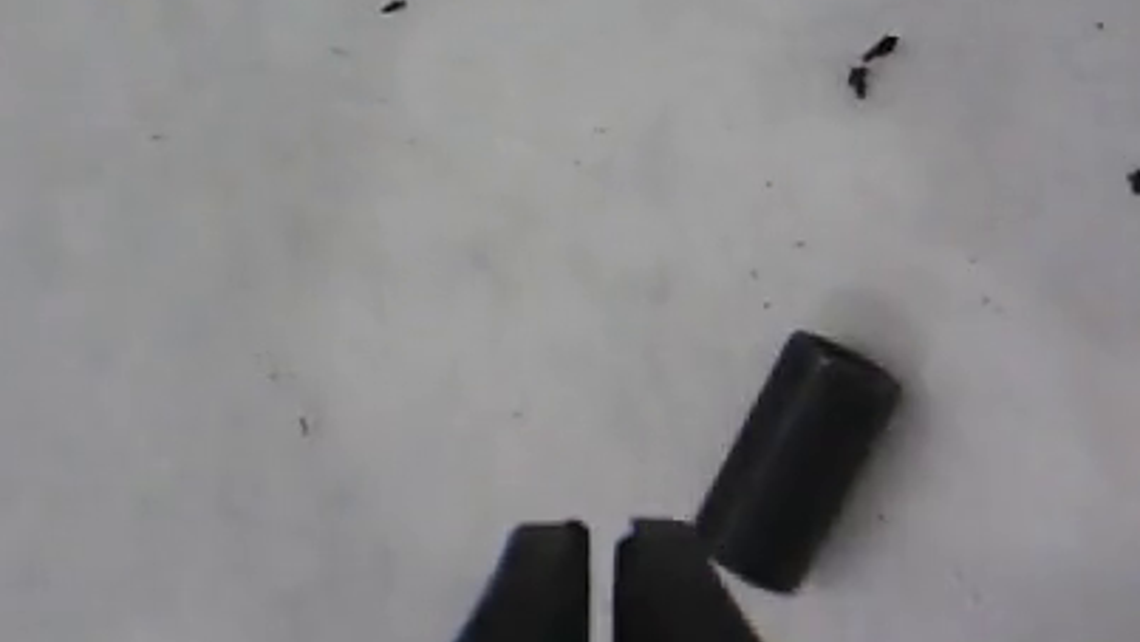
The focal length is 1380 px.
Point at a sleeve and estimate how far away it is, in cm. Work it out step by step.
Location: (801, 459)
Edges: (739, 571), (854, 351)
Size in the image = √((854 − 739)² + (571 − 351)²) = 248 px
Physical size ≈ 3.5 cm
Depth = focal length × physical size ÷ size in the image = 1380 × 3.5 ÷ 248 = 19.5 cm
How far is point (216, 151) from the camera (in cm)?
24.8
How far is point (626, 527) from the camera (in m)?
0.109
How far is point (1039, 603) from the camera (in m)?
0.193
